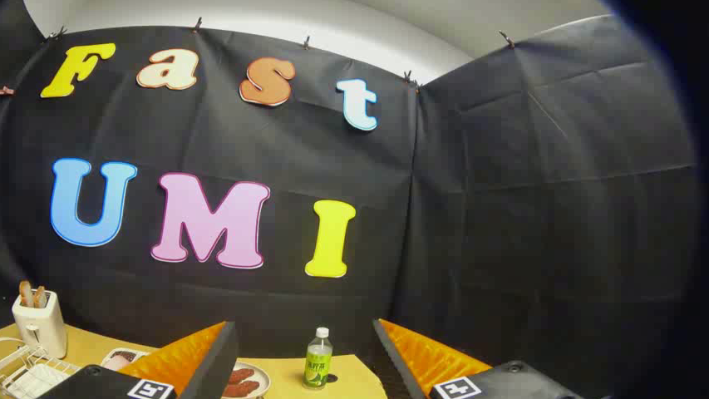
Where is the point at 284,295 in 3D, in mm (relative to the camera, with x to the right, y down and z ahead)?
(-219, 358, 811)

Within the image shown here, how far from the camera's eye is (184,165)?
0.723m

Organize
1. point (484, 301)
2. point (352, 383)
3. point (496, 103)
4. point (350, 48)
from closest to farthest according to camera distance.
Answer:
point (352, 383), point (484, 301), point (496, 103), point (350, 48)

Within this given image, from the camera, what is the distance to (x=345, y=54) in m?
1.163

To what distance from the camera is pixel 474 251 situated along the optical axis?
2.761 ft

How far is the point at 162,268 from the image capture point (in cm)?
63.4

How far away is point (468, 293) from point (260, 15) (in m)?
1.648

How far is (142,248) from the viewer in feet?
2.007

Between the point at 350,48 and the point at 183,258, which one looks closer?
the point at 183,258

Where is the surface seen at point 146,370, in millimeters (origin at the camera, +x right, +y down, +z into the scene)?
(-77, 77, 60)

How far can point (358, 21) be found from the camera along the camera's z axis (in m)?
1.275

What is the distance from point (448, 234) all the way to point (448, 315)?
12.94 inches

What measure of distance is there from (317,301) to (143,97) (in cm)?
103.6

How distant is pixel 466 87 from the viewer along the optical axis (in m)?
0.992

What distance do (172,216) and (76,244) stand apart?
36.3 cm

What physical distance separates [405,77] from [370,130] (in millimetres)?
478

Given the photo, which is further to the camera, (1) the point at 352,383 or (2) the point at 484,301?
(2) the point at 484,301

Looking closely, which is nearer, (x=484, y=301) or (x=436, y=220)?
(x=484, y=301)

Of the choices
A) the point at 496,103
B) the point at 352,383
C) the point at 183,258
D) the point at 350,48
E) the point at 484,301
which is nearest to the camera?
the point at 352,383

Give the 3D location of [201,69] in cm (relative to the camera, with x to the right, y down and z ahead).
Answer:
(-53.9, -57.6, 78.9)

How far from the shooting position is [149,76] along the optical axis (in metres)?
0.683

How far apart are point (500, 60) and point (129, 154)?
141.8 cm

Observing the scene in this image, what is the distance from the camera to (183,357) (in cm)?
8.0
